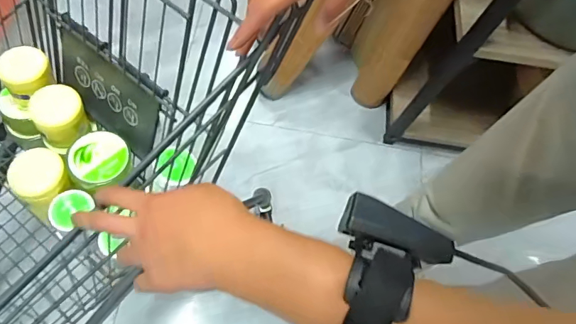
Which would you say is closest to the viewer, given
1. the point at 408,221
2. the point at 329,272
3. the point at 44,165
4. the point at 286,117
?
the point at 329,272

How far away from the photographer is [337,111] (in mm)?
1378

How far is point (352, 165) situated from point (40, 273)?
0.93 metres

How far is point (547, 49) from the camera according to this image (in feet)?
3.18

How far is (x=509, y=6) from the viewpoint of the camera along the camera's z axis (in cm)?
84.0

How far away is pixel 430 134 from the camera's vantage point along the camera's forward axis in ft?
4.25

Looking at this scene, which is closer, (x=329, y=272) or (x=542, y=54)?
(x=329, y=272)

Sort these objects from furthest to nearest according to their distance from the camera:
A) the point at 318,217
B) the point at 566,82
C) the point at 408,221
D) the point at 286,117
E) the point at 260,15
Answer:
the point at 286,117, the point at 318,217, the point at 566,82, the point at 260,15, the point at 408,221

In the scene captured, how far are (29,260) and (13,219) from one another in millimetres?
84

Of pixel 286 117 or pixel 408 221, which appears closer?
pixel 408 221

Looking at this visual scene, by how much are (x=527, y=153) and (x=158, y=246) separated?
51.1 centimetres

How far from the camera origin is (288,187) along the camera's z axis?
1.26m

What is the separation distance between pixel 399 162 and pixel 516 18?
503 millimetres

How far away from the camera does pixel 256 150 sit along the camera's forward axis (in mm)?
1279

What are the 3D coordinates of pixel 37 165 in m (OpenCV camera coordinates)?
(-0.380, 0.006, 0.580)

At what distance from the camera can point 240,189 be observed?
121.6 centimetres

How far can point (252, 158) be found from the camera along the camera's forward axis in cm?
126.4

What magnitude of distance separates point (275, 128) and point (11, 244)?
82.7 cm

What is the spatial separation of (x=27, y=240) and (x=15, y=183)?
168mm

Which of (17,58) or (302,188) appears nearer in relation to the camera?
(17,58)

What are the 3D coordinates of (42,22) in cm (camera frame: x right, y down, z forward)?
(-41.9, -24.0, 64.9)

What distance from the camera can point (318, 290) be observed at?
267 mm

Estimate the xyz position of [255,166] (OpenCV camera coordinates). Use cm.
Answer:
(-10.5, 1.3, 125.9)
